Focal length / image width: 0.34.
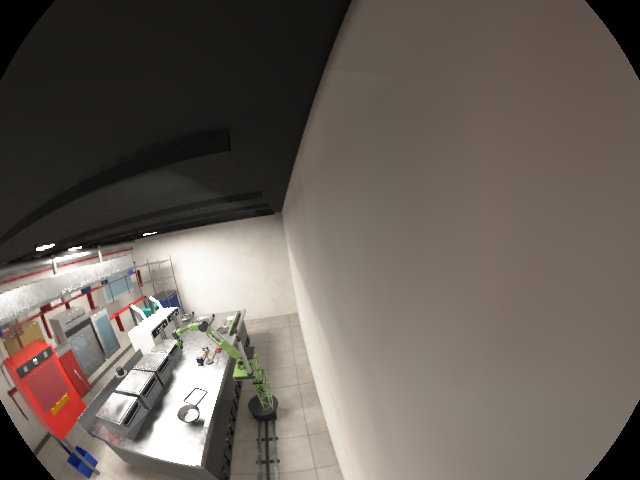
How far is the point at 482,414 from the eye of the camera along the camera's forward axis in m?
0.078

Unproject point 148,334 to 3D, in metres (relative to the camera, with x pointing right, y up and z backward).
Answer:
(-3.041, -1.676, -2.704)

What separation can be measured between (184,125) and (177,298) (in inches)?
261.30

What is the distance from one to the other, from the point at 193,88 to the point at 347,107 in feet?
0.874

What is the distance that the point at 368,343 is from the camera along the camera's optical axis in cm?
29.7

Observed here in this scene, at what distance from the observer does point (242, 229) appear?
6081 mm

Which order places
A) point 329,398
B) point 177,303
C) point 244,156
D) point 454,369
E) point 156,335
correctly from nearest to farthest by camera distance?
point 454,369 < point 244,156 < point 329,398 < point 156,335 < point 177,303

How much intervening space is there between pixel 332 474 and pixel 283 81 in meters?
3.303

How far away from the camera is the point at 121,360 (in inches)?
135.10

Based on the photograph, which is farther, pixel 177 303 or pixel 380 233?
pixel 177 303

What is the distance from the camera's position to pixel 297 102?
1.301ft

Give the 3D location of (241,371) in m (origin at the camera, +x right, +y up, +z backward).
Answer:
(-1.045, -1.750, -2.367)

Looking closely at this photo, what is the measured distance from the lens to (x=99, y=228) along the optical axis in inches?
46.70

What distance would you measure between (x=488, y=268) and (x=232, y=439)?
352.1 centimetres

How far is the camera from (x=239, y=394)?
2.882 meters

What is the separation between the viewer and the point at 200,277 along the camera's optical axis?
594.2cm

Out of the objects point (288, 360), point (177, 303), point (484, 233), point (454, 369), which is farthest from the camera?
point (177, 303)

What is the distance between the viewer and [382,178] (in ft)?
0.635

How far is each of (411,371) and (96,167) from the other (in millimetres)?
839

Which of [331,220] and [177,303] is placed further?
[177,303]

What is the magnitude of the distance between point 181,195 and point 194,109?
990 millimetres

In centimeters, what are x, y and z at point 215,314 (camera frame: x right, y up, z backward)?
(-269.7, -192.3, -488.5)

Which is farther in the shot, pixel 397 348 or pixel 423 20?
pixel 397 348
